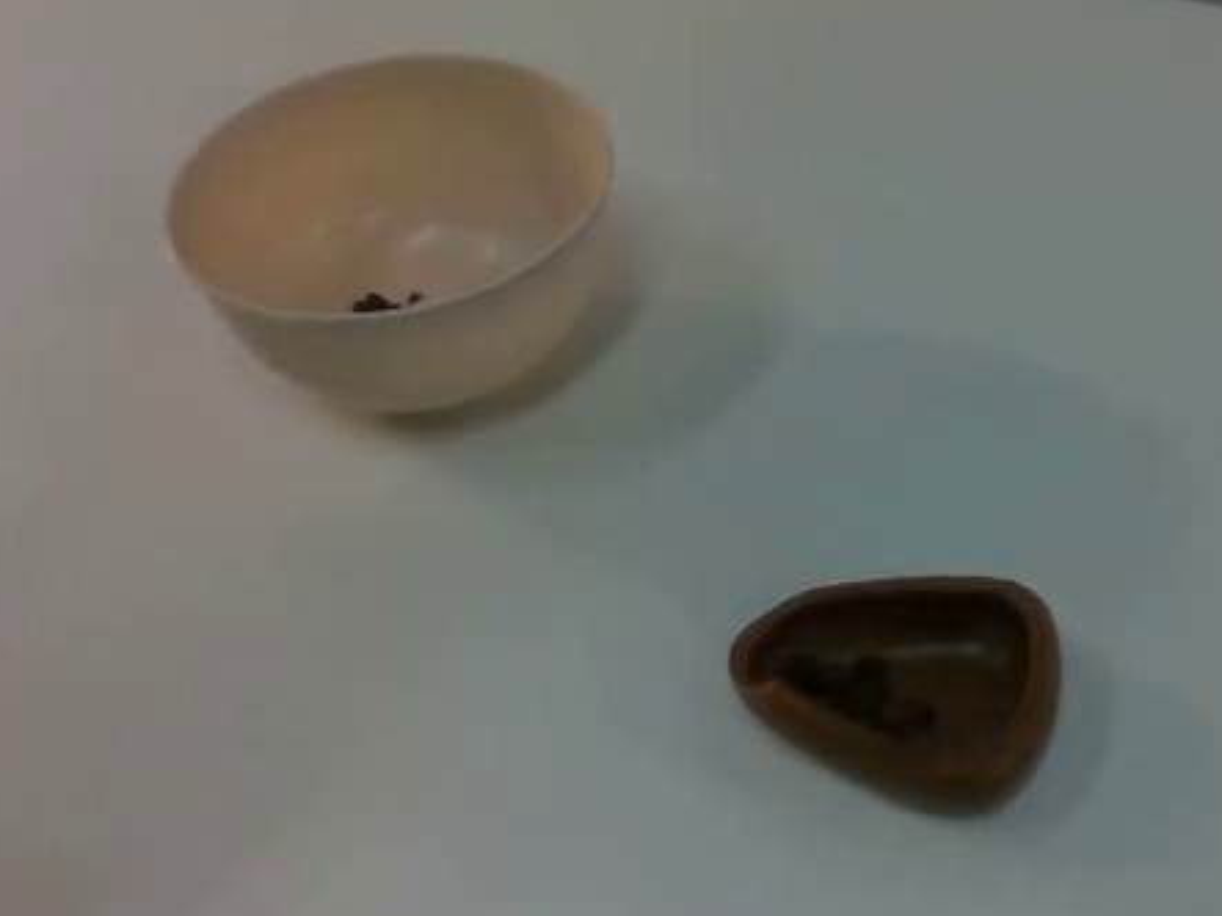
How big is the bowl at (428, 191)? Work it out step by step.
Physical size: about 13.7 cm
Edges: (169, 234), (597, 234)
Apparent size = 597 - 169 = 428 px
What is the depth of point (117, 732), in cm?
49.6
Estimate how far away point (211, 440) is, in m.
0.578
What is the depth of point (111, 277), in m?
0.639
